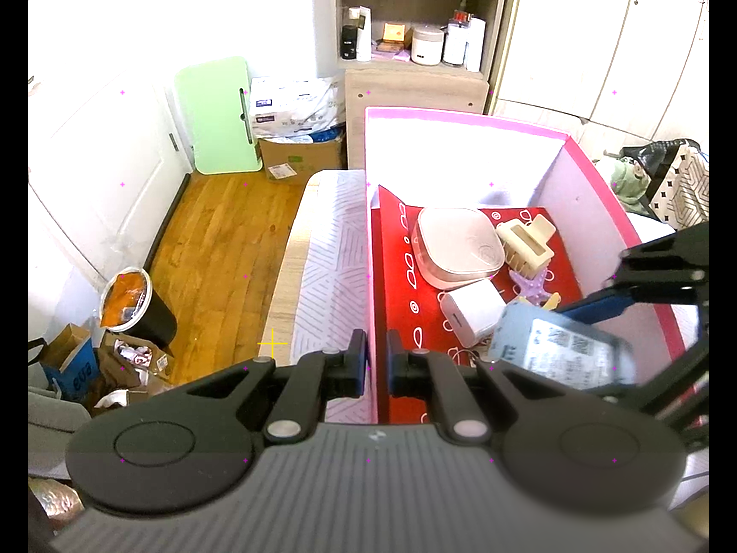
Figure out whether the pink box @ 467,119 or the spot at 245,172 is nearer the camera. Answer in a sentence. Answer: The spot at 245,172 and the pink box @ 467,119 differ in depth, and the closer of them is the pink box @ 467,119.
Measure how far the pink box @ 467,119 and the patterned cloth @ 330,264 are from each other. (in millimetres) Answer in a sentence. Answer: Measured point to point, the pink box @ 467,119 and the patterned cloth @ 330,264 are 185 mm apart.
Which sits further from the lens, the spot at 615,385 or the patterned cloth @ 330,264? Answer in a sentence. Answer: Out of the patterned cloth @ 330,264 and the spot at 615,385, the one further from the camera is the patterned cloth @ 330,264.
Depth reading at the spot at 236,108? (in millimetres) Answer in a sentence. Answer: From the look of it, the spot at 236,108 is 1216 mm from the camera.
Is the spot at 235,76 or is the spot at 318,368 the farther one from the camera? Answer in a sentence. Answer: Of the two, the spot at 235,76 and the spot at 318,368, the farther is the spot at 235,76.
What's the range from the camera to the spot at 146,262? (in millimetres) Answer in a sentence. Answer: Relative to the camera, the spot at 146,262 sits at a depth of 1124 mm.
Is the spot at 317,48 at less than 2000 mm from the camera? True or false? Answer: True
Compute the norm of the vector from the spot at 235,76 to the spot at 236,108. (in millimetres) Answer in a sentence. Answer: From the spot at 235,76 to the spot at 236,108 it is 152 mm.
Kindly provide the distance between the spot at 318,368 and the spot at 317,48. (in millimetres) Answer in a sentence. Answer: Taking depth into account, the spot at 318,368 and the spot at 317,48 are 1347 mm apart.
